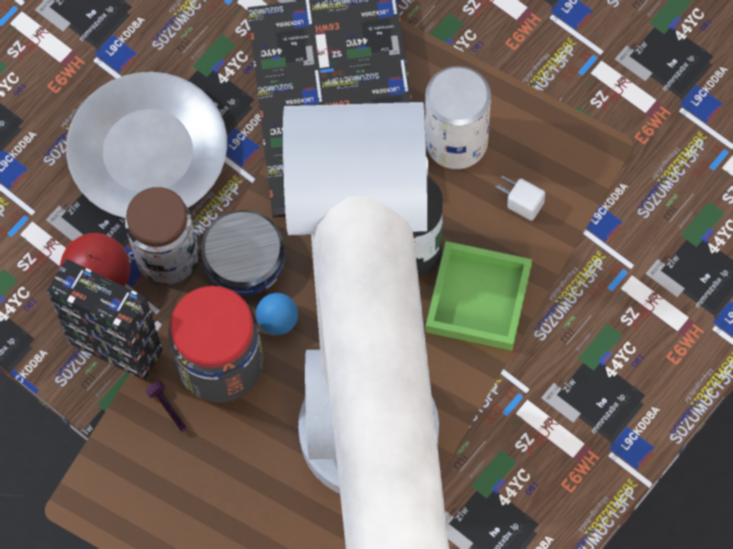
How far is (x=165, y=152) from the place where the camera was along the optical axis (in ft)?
8.465

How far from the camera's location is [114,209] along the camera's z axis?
8.344 feet

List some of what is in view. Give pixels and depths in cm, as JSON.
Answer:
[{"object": "jar", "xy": [215, 344], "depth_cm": 237.8}, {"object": "bolt", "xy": [158, 393], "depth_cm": 247.7}]

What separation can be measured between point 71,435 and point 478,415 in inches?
34.99

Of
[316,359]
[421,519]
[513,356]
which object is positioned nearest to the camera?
[421,519]

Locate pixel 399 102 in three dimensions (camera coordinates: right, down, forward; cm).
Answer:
(3.4, -18.2, 256.9)

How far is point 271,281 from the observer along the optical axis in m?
2.514

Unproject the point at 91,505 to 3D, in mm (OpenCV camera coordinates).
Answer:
(-276, 232, 2451)

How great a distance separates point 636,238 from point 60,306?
1.977 ft

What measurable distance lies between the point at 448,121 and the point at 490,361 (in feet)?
0.822

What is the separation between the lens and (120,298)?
92.78 inches

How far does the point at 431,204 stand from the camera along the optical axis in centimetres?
238.5

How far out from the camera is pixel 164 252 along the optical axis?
8.007ft

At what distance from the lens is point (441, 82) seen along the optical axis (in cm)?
247.2

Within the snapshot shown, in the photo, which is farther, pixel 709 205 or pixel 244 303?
pixel 709 205

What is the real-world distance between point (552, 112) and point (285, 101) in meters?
0.284

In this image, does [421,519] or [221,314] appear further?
[221,314]

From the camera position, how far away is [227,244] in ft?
8.229
